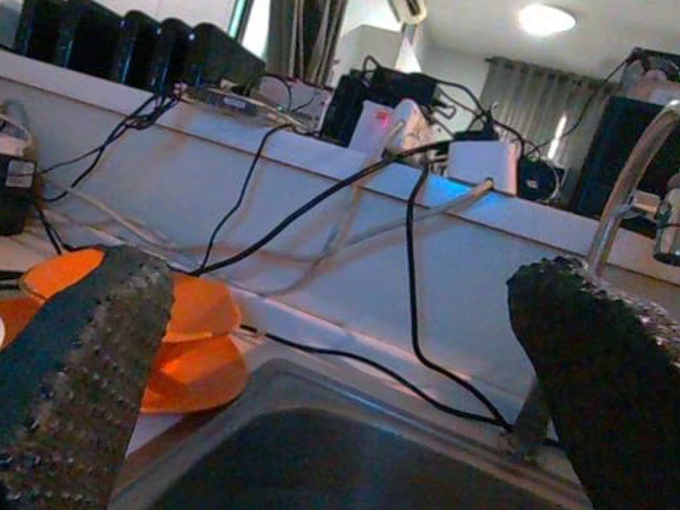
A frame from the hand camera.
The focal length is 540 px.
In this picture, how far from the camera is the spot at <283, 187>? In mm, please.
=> 604 mm
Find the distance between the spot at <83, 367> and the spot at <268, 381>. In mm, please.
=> 471 mm
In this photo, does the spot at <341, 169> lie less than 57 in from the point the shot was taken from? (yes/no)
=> Yes
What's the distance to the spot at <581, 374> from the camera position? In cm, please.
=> 8 cm
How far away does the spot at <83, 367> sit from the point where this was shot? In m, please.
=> 0.06 m
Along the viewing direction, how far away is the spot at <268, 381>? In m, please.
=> 0.52 m
